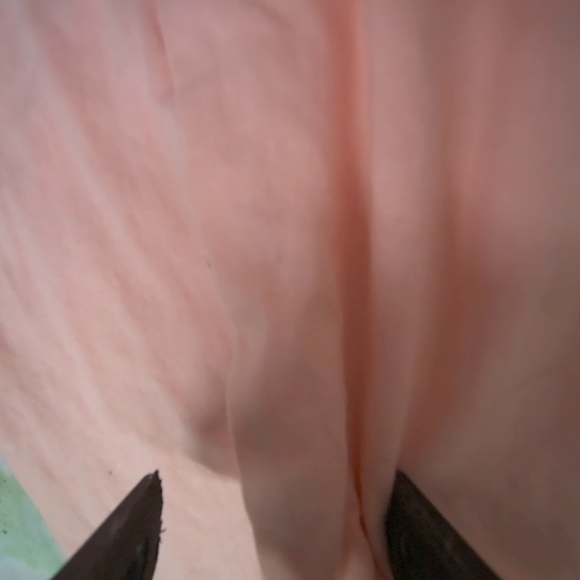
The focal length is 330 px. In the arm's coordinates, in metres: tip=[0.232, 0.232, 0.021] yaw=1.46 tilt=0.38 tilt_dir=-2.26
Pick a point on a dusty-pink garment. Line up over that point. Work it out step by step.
Dusty-pink garment: at (282, 244)
Where the gripper would land: (281, 461)
Offset right in the picture ≈ 0.001 m
Offset up in the picture ≈ 0.065 m
Picture right, in the arm's axes = (cos(yaw), sin(yaw)) = (cos(1.46), sin(1.46)) = (0.111, 0.994)
Picture up, in the arm's axes = (-sin(yaw), cos(yaw)) = (-0.994, 0.111)
Move = offset right × picture right + offset up × picture up = 0.001 × (0.111, 0.994) + 0.065 × (-0.994, 0.111) = (-0.064, 0.008) m
Goal = tip + move = (0.232, 0.232) + (-0.064, 0.008) = (0.168, 0.240) m
Distance to move = √((-0.064)² + 0.008²) = 0.064 m
Lined up already (within 0.02 m)? 0.064 ≥ 0.02, so no
